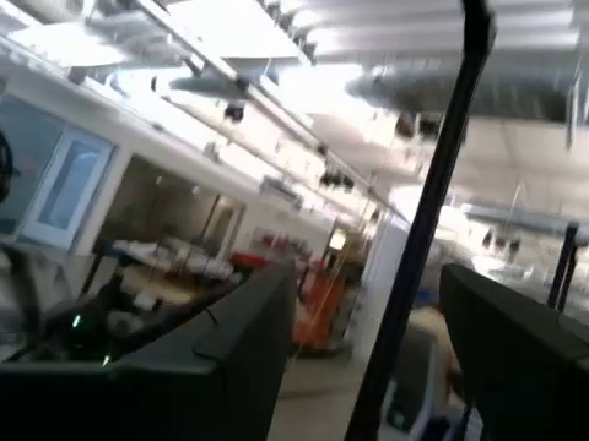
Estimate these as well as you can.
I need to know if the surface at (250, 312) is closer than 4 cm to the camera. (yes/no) No.
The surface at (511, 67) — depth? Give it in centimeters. It's roughly 226.4 cm from the lens.
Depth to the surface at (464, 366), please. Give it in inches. Estimated at 3.5 in.
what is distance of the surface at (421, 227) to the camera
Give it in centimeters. It's about 69.9 cm away.
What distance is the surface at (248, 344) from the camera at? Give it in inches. It's 2.9 in away.
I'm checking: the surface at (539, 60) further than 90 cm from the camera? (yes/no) Yes.
